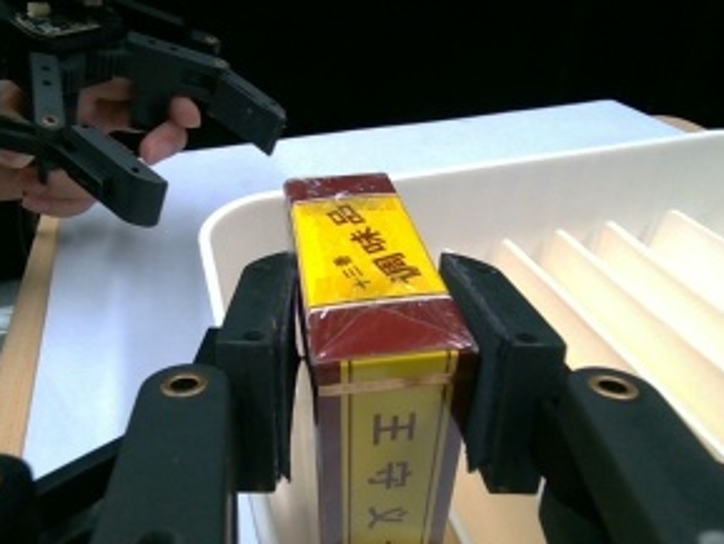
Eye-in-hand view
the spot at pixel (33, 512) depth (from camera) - 5.8 cm.
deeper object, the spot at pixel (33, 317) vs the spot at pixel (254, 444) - The spot at pixel (33, 317).
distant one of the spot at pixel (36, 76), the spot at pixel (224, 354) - The spot at pixel (36, 76).
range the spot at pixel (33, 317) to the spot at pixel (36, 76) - 12.6 cm.
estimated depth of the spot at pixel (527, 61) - 125.5 cm.
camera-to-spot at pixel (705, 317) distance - 19.3 cm.
